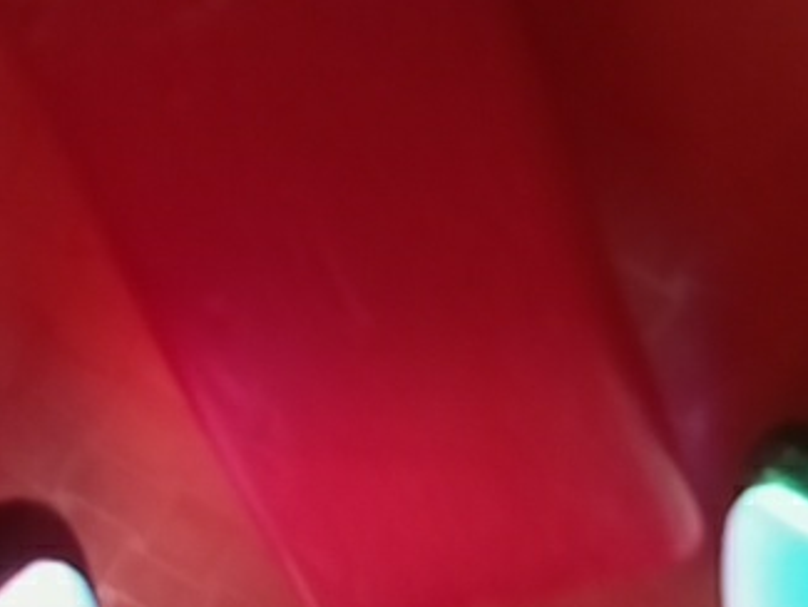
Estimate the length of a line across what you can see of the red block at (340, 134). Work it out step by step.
Physical size ~ 4.3 cm
Edge pixels: (118, 253), (518, 40)
Size in the image = sqrt((518 - 118)**2 + (253 - 40)**2) = 453 px
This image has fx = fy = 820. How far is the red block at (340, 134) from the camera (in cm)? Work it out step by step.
Depth = focal length * physical size / size in the image = 820 * 4.3 / 453 = 7.8 cm
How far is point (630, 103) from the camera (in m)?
0.075
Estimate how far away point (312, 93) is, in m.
0.075
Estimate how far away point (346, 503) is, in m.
0.083
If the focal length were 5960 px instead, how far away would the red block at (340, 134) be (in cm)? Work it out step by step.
Depth = focal length * physical size / size in the image = 5960 * 4.3 / 453 = 56.6 cm
